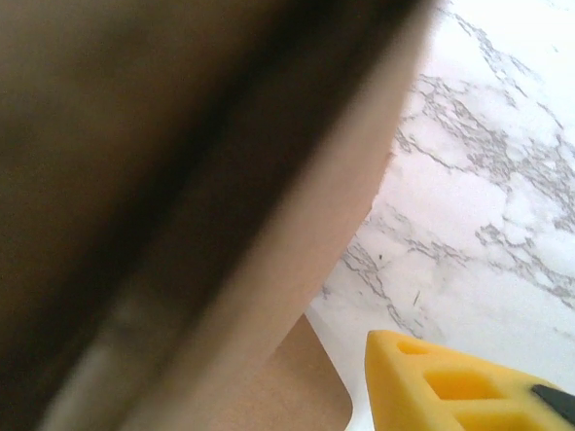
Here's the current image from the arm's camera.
Question: Relative to my fingertips, how far to the side is the marble?
Answer: 87 millimeters to the right

Question: what depth is the marble at
Answer: 182 millimeters

